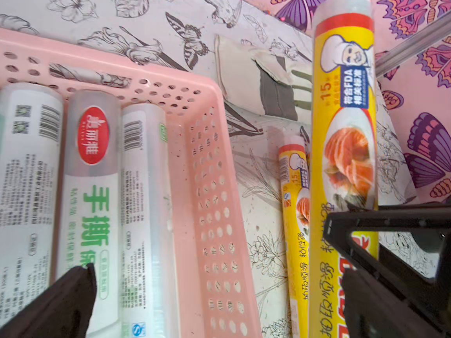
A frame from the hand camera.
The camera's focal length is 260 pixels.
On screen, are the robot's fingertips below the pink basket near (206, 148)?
Yes.
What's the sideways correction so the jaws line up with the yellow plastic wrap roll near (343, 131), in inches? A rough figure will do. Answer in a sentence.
The left/right displacement of the yellow plastic wrap roll near (343, 131) relative to the tool tip is 3in right.
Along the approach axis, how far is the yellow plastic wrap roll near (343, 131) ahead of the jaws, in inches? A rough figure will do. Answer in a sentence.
In the gripper's forward direction, the gap from the tips to the yellow plastic wrap roll near (343, 131) measures 3in.
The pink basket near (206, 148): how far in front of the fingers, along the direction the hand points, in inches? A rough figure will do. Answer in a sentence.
Along where the gripper points, the separation between its tips and the pink basket near (206, 148) is 8in.
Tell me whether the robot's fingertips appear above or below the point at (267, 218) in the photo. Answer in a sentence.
The robot's fingertips appear below the point at (267, 218) in the photo.
